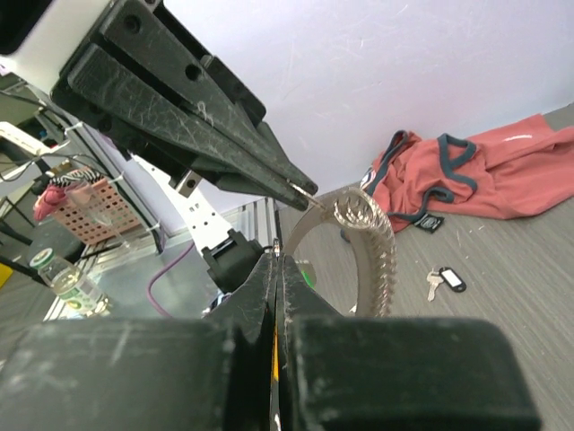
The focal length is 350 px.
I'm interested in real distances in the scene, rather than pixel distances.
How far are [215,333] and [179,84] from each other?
6.04 inches

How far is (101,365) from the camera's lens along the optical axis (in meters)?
0.032

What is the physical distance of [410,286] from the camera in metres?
0.525

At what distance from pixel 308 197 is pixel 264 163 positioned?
0.026 m

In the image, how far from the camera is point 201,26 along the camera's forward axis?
63.2cm

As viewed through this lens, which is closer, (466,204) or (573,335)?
(573,335)

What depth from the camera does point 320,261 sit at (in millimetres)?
635

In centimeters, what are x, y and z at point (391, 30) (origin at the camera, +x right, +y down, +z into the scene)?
(20.5, -35.3, 65.5)

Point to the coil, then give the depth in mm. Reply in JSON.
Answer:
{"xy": [381, 260], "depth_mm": 188}

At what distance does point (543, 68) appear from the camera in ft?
2.338

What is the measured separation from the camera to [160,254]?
33.22 inches

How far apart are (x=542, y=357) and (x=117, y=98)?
0.486 m

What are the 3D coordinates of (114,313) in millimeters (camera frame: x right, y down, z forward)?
(-353, 198, 736)

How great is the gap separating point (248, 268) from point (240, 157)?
362mm

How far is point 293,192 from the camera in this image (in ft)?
0.551

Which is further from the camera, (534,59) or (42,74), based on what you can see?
(534,59)

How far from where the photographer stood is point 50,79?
164mm
